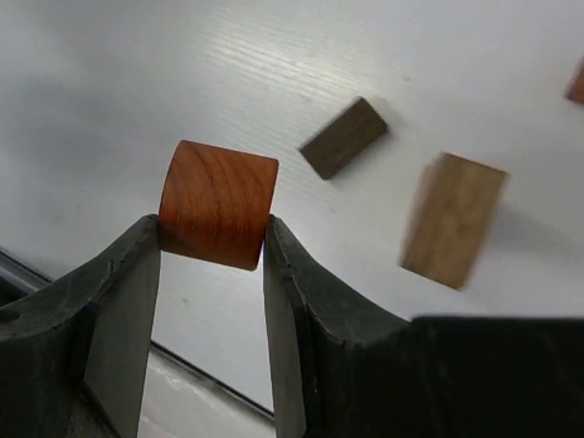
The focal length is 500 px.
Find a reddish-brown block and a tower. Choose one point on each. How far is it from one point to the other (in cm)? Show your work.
Reddish-brown block: pixel (217, 199), depth ≈ 14.5 cm
Tower: pixel (454, 219), depth ≈ 23.1 cm
Difference in the image plane ≈ 11.1 cm
Depth difference = 23.1 − 14.5 = 8.6 cm
Straight-line distance = √(difference in the image plane² + depth difference²) = √(11.1² + 8.6²) = 14.0 cm
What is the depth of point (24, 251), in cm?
47.6
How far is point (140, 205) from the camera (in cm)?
43.6
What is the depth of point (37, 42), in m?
0.477
